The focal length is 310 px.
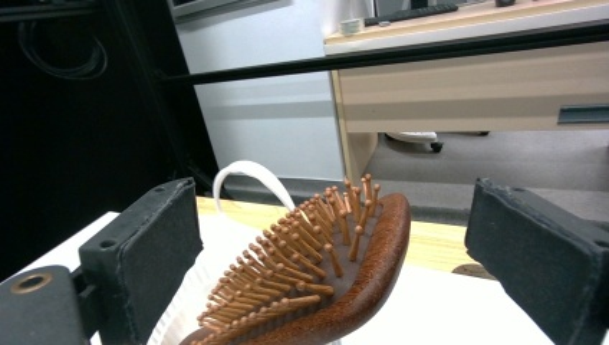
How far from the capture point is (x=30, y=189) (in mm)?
1119

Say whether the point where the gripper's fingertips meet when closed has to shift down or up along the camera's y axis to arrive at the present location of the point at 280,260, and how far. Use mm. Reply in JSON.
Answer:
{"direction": "down", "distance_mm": 24}

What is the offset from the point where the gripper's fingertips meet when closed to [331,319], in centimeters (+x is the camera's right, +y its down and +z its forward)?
(0.0, 4.1, -1.3)

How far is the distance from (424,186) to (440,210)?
0.660ft

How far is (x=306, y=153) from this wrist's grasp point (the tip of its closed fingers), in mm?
1422

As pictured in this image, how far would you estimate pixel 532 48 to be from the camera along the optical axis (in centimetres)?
74.8

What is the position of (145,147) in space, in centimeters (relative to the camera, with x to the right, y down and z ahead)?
(-74.5, -11.8, 146.8)

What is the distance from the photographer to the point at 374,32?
1166 mm

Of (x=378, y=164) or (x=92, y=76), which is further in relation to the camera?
(x=378, y=164)

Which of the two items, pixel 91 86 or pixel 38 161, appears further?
pixel 91 86

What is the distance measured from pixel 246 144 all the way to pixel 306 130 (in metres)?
0.37

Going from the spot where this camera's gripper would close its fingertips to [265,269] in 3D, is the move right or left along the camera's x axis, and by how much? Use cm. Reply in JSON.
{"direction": "left", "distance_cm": 2.3}

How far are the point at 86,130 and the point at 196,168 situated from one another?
468 mm

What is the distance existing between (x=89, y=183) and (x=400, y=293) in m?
1.40

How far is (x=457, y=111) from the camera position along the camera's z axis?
3.946 feet

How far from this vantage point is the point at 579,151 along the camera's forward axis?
1.52m

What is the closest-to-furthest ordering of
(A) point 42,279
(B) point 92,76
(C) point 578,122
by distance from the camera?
(A) point 42,279 < (C) point 578,122 < (B) point 92,76

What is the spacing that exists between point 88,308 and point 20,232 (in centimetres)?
142.9

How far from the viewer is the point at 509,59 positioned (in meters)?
1.04

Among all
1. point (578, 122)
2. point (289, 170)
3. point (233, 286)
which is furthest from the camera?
point (289, 170)

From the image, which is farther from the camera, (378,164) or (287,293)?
(378,164)

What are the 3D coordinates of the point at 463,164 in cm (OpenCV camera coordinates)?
(82.2, -4.0, 160.2)

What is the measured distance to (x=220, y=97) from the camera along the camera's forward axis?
5.180ft

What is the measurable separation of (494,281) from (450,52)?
733mm

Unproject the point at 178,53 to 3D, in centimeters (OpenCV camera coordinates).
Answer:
(-52.1, -49.5, 129.8)

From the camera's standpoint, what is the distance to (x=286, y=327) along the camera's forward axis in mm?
110

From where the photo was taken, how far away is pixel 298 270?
0.10m
